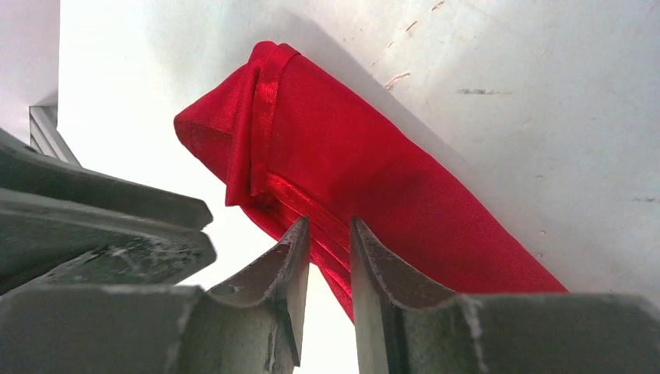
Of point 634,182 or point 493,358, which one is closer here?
point 493,358

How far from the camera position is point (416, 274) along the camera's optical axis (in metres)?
0.087

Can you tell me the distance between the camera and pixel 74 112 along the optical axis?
1.128 ft

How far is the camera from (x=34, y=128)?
0.429 metres

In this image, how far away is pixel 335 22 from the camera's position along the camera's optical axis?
14.5cm

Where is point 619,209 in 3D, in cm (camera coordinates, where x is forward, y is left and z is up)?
(10.0, -8.6, -0.7)

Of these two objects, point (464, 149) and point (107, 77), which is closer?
point (464, 149)

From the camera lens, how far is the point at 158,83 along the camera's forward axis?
0.239 meters

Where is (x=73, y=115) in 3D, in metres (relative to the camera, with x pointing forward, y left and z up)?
(0.345, 0.269, 0.074)

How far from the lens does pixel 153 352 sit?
0.030m

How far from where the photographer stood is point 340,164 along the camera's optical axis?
0.139m

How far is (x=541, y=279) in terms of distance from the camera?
0.109 m

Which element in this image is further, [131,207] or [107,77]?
[107,77]

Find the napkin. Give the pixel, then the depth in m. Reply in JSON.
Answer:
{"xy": [374, 171], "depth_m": 0.133}

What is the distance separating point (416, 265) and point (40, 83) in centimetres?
51.1

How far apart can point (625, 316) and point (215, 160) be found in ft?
0.536

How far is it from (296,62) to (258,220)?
0.245 feet
